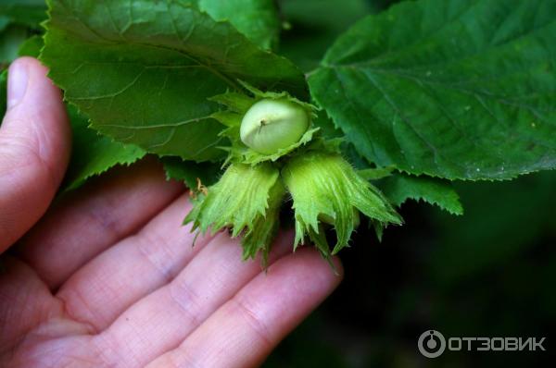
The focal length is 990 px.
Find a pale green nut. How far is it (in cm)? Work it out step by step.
Position in the image: (273, 125)
Edge pixels: (240, 136), (309, 115)
Size in the image = sqrt((309 - 240)^2 + (136 - 115)^2) = 72 px
Actual size ≈ 1.7 cm
Distance = focal length * actual size / size in the image = 990 * 1.7 / 72 = 23.4 cm
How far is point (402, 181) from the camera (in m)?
0.26
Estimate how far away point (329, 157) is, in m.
0.24
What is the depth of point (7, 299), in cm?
26.7
